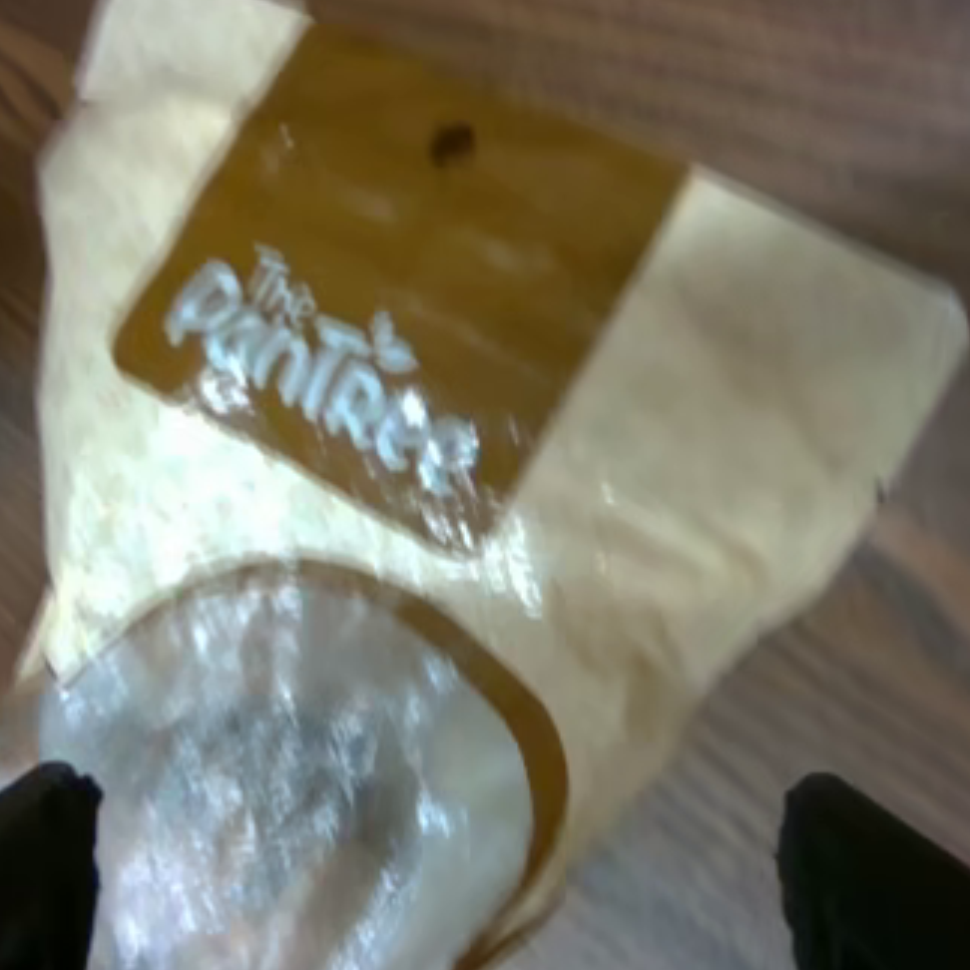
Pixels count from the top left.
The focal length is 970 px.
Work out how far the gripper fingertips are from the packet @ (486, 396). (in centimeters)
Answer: Approximately 6.2 centimetres.
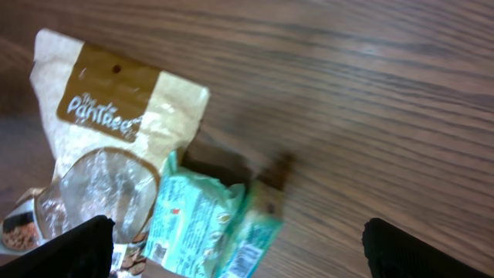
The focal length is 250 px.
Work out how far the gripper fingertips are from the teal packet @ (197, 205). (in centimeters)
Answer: Approximately 12.0 centimetres.
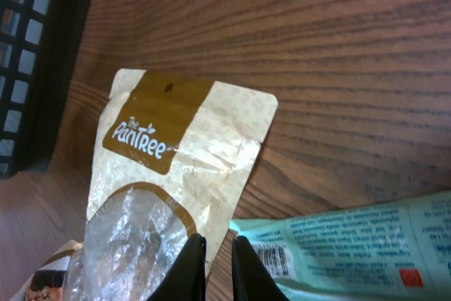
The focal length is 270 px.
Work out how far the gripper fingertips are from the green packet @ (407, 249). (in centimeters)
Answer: Approximately 5.4 centimetres.
